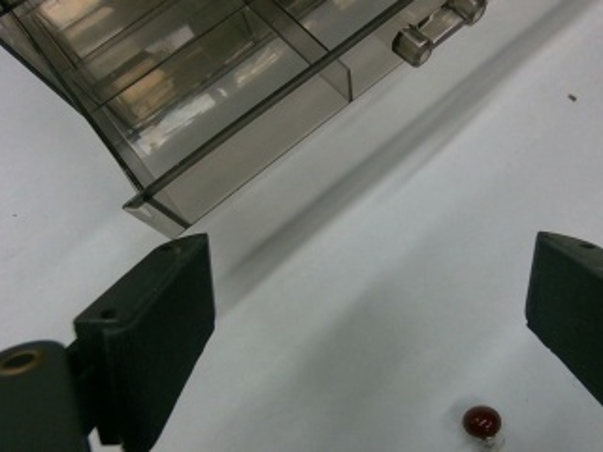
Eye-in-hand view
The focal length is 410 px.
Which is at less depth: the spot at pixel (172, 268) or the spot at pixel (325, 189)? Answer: I'd say the spot at pixel (172, 268).
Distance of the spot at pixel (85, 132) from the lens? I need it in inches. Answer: 8.5 in from the camera.
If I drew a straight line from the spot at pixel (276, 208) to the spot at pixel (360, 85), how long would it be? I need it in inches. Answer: About 2.4 in, straight-line.
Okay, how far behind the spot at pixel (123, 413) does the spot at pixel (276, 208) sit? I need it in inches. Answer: 4.3 in.
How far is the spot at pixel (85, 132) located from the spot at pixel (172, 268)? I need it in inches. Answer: It's about 6.6 in.
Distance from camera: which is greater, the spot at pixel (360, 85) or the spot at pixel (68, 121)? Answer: I'd go with the spot at pixel (68, 121).
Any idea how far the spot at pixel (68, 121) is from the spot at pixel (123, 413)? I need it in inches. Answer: Looks like 7.8 in.
